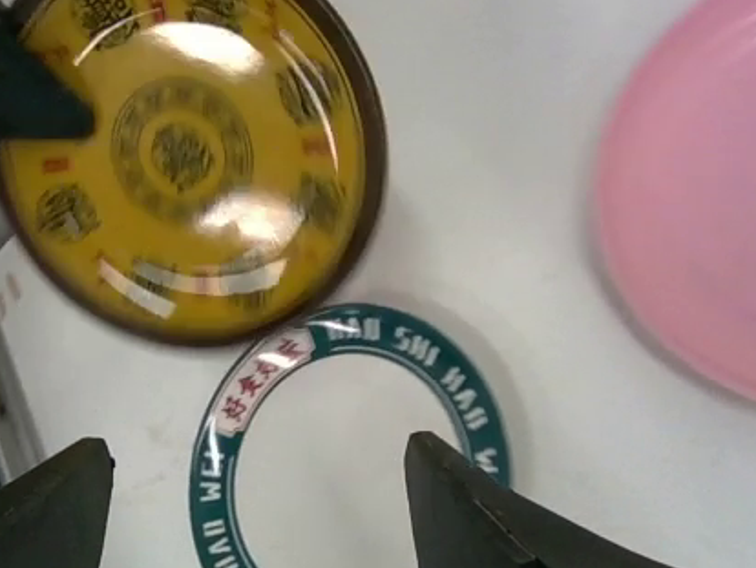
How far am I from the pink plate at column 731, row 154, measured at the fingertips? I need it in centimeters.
approximately 26.6 centimetres
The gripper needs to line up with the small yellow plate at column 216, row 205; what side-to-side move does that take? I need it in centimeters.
left: 1.9 centimetres
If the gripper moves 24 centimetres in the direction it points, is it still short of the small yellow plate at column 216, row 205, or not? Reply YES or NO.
NO
